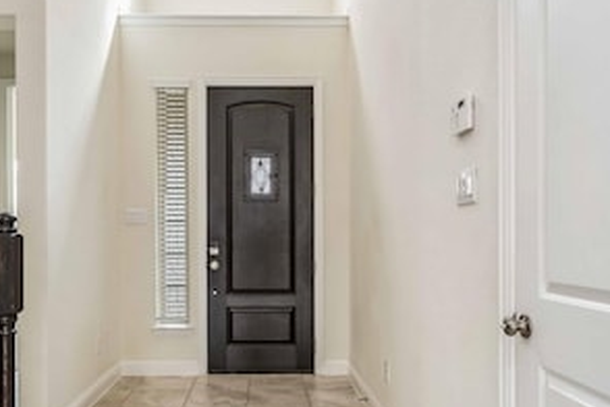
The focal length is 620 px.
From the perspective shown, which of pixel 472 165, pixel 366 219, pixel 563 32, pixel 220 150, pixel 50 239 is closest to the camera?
pixel 563 32

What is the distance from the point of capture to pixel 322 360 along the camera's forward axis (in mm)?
4829

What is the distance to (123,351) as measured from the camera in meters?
4.69

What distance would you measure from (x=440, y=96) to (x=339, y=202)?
100 inches

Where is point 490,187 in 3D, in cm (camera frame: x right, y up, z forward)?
(54, 4, 187)

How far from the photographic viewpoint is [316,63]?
4.97 metres

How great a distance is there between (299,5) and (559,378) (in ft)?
17.7

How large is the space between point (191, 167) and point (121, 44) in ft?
3.55

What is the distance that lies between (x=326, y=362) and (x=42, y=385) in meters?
2.34

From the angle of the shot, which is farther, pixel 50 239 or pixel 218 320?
pixel 218 320

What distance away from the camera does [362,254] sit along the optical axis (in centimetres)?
430

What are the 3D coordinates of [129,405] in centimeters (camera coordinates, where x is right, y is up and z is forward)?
(-115, -132, 388)

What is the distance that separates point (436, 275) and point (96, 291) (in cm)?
256

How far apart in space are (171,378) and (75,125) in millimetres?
2074

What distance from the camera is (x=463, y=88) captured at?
214 centimetres

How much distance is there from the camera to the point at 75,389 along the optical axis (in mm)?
3546

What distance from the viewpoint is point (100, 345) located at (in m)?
4.13

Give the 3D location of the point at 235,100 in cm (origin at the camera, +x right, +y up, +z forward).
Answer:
(-56, 79, 491)

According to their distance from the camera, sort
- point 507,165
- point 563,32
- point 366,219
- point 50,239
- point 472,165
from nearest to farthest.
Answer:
point 563,32, point 507,165, point 472,165, point 50,239, point 366,219

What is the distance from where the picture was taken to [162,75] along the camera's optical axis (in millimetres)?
4844

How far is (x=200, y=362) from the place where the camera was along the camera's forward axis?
4760 mm

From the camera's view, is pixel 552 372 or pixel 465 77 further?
pixel 465 77
